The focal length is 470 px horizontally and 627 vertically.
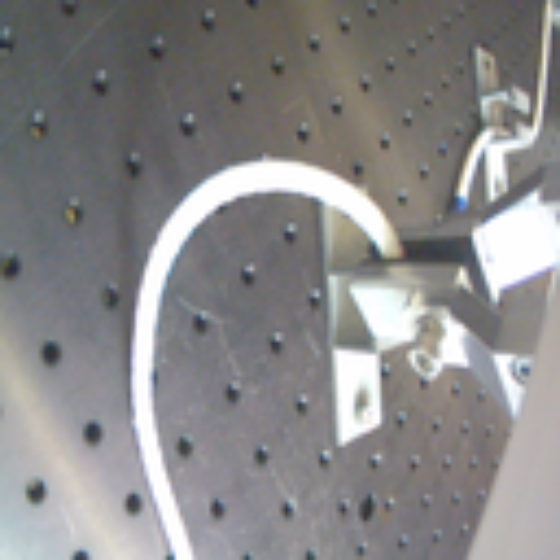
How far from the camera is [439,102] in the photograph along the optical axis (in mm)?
259

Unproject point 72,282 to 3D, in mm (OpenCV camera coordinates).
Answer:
(-65, 0, 138)

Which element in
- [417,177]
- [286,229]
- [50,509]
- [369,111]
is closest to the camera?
[50,509]

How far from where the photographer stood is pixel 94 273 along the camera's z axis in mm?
142

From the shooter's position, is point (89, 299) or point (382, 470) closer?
point (89, 299)

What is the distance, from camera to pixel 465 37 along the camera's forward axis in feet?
0.928

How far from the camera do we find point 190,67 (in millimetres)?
164

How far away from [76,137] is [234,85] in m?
0.065

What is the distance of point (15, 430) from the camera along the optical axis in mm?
126

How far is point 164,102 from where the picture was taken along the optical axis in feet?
0.516

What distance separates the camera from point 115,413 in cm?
14.6

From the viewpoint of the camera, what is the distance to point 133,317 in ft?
0.492

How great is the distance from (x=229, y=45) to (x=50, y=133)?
0.075 metres

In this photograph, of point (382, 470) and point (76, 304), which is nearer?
point (76, 304)

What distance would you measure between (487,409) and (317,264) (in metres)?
0.169

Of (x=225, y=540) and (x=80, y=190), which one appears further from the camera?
(x=225, y=540)

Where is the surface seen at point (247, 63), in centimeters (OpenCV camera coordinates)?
(-1.2, -6.6, 17.8)

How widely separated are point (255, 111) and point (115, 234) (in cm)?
6.8

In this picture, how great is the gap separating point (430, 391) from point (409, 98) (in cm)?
12.2

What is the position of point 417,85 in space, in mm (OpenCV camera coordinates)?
(79, -84, 246)

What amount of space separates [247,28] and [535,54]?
321mm

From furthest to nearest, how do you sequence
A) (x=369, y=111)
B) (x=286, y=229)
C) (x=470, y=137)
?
1. (x=470, y=137)
2. (x=369, y=111)
3. (x=286, y=229)

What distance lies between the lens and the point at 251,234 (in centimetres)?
17.8
